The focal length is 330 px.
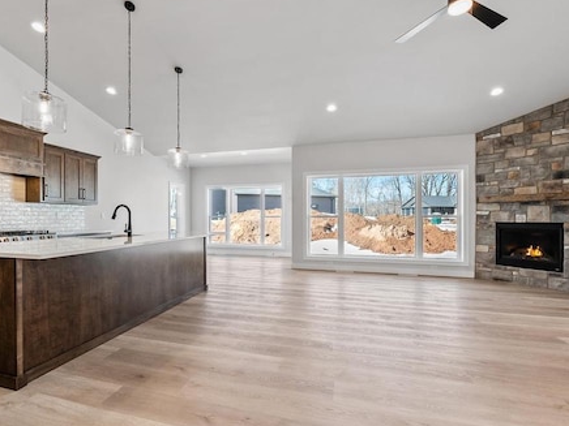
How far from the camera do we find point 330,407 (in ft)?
6.27

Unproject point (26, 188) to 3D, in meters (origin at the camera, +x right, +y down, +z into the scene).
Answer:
(-3.93, -0.37, 4.78)

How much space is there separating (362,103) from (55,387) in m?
5.33

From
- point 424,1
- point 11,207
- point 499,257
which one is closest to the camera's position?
point 424,1

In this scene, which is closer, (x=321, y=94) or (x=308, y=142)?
(x=321, y=94)

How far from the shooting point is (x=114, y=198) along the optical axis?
6.53 m

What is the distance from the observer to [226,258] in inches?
350

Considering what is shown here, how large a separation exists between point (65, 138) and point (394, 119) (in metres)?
5.66

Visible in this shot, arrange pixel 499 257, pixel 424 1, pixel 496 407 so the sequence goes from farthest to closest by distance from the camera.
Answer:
pixel 499 257, pixel 424 1, pixel 496 407

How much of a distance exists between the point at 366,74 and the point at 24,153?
4.88 m

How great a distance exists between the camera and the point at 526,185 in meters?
5.80

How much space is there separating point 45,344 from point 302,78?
442 cm

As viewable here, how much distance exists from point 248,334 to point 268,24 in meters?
3.42

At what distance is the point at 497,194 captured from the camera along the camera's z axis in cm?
619

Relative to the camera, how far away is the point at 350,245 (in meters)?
7.18

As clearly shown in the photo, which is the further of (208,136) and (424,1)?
(208,136)

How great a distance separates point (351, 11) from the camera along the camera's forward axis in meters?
3.72

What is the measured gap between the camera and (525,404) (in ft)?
6.64

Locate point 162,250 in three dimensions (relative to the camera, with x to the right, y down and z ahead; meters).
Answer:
(-1.44, 0.45, 3.78)

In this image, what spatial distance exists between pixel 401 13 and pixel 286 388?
3.85 metres

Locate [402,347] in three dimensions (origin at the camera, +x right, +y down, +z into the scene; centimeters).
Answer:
(99, 115, 286)

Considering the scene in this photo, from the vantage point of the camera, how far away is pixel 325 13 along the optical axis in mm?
3756

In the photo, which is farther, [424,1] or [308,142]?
[308,142]
